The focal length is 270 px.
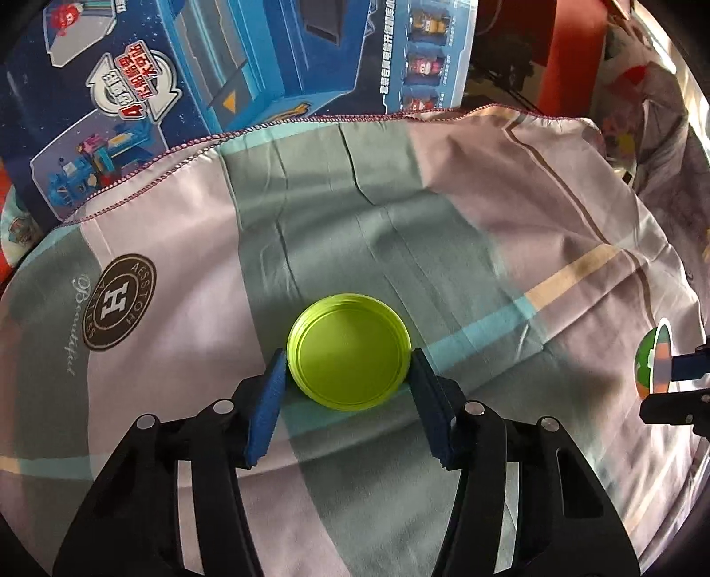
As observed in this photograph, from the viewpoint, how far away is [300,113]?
171 millimetres

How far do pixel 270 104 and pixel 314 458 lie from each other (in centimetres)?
21.5

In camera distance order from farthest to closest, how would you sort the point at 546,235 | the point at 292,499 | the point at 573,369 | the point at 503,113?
the point at 503,113 → the point at 546,235 → the point at 573,369 → the point at 292,499

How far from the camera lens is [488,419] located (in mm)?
69

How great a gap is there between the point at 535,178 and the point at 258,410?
0.283 meters

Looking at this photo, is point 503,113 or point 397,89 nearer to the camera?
point 397,89

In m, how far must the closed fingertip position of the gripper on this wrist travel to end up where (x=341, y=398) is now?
0.022

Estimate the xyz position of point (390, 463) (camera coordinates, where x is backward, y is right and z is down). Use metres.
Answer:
(-0.100, 0.019, 0.076)

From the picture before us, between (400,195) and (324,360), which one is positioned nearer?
(324,360)

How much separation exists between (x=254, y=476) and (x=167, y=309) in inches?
4.30

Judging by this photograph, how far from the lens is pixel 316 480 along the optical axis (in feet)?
0.313

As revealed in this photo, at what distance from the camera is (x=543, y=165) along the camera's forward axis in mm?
206

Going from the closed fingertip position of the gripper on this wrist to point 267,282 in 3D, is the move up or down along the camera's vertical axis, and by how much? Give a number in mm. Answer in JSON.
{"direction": "up", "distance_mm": 38}

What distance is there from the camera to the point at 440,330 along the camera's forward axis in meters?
0.135

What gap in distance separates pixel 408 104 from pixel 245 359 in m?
0.229

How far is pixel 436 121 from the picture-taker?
0.674ft

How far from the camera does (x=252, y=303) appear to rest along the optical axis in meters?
0.143

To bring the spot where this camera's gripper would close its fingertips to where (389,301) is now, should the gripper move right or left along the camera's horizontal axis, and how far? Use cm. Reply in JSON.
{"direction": "right", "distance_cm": 2.3}

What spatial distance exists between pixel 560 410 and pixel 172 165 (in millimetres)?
296

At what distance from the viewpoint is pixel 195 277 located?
0.153m

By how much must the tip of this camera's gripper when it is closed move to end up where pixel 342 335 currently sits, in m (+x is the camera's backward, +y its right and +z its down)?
(0.000, -0.002, -0.012)

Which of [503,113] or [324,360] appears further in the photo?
[503,113]

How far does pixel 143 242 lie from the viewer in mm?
169

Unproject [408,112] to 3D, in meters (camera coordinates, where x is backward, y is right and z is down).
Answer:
(-0.197, 0.053, -0.152)

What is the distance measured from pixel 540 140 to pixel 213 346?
1.187 feet

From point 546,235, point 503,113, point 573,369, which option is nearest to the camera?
point 573,369

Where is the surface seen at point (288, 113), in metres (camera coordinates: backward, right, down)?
(-0.167, -0.043, -0.128)
